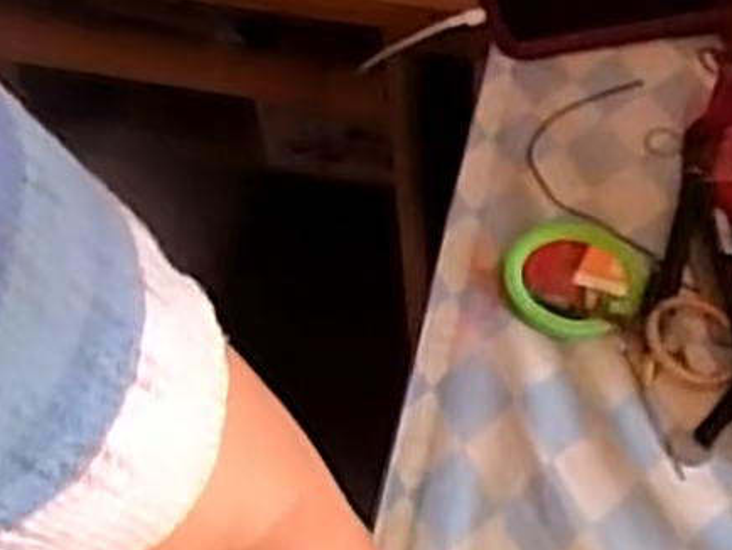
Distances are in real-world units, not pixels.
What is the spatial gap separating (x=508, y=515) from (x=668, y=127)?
25.8cm

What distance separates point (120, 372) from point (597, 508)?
29.9 centimetres

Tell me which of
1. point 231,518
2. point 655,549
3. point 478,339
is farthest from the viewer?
point 478,339

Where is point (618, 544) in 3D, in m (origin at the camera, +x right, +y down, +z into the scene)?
(0.106, 0.112, 0.546)

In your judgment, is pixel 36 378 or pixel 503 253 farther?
pixel 503 253

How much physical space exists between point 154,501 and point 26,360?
6.8cm

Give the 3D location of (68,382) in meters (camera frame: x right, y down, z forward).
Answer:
(-0.069, 0.025, 0.301)

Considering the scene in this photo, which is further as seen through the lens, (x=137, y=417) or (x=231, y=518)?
(x=231, y=518)

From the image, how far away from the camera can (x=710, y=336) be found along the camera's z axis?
0.614 meters

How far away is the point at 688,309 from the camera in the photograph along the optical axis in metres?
0.622

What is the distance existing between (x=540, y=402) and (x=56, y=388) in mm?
336

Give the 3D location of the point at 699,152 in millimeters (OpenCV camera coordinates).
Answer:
(178, -65, 682)

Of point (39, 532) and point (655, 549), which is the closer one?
point (39, 532)

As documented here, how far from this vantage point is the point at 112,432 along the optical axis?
317 millimetres

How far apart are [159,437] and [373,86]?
0.772 meters

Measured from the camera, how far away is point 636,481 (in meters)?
0.567

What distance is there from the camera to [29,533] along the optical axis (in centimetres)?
32.3

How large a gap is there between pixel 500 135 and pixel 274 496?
0.375m

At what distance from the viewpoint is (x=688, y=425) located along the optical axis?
0.583 m

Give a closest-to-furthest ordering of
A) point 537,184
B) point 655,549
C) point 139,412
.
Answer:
point 139,412 < point 655,549 < point 537,184

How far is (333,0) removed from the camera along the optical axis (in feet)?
3.367

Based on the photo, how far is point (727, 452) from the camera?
574 millimetres

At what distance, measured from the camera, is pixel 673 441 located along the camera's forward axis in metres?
0.580
